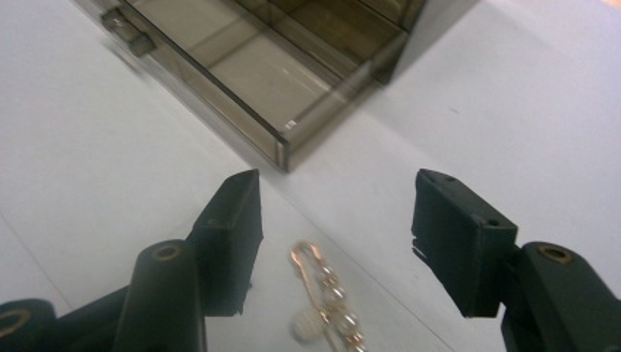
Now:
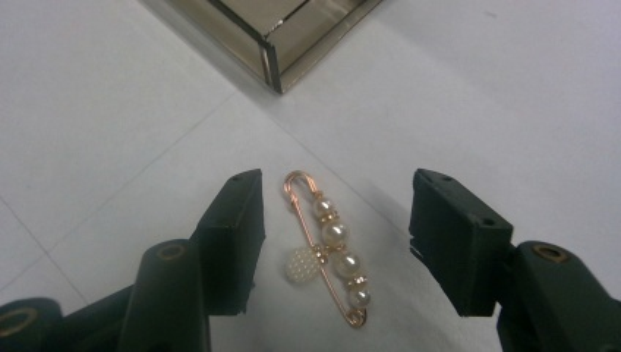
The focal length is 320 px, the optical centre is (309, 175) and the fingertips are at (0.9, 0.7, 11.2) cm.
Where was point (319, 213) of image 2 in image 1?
[322, 277]
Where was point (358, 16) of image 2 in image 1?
[352, 108]
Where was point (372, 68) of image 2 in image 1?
[363, 152]
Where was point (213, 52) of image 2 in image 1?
[231, 135]
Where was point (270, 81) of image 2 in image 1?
[280, 162]
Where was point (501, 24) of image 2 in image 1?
[463, 117]
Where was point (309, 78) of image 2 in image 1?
[310, 160]
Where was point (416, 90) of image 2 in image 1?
[399, 171]
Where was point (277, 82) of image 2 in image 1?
[286, 163]
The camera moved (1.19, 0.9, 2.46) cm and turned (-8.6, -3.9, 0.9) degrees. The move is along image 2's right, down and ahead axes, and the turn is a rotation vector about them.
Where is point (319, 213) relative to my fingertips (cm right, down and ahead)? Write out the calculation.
Same point in image 1: (322, 277)
Lens distortion: small
Without the rotation = (322, 277) rotated by (8.6, 3.9, -0.9) degrees = (344, 226)
Disparity in x = 344 - 319 = 25 px
Pixels from centre = 344 - 309 = 35 px
Depth = (focal length · move right - pixels from centre · move ahead) / disparity = (320 · 1.19 - 35 · 2.46) / 25 = (380.8 - 86.1) / 25 = 294.7 / 25 = 11.8 cm
Right of the camera = (x - centre x) · depth / focal length = (319 - 309) · 11.8 / 320 = 0.4 cm
Down from the camera = (y - centre y) · depth / focal length = (213 - 175) · 11.8 / 320 = 1.4 cm
Offset = (right, down, depth) - fingertips = (0.4, 1.4, 11.8) - (0.9, 0.7, 11.2) = (-0.5, 0.7, 0.6) cm
Would the fingertips close on that exact spot? yes
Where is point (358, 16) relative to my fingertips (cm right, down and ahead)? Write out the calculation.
Same point in image 1: (352, 108)
Lens distortion: small
Without the rotation = (352, 108) rotated by (8.6, 3.9, -0.9) degrees = (375, 54)
Disparity in y = 54 - 16 = 38 px
Pixels from centre = 54 - 175 = -121 px
Depth = (focal length · move down - pixels from centre · move ahead) / disparity = (320 · 0.9 - (-121) · 2.46) / 38 = (288 - (-297.66)) / 38 = 585.66 / 38 = 15.4 cm
Right of the camera = (x - centre x) · depth / focal length = (358 - 309) · 15.4 / 320 = 2.4 cm
Down from the camera = (y - centre y) · depth / focal length = (16 - 175) · 15.4 / 320 = -7.7 cm
Offset = (right, down, depth) - fingertips = (2.4, -7.7, 15.4) - (0.9, 0.7, 11.2) = (1.5, -8.4, 4.2) cm
Would the fingertips close on that exact spot? no
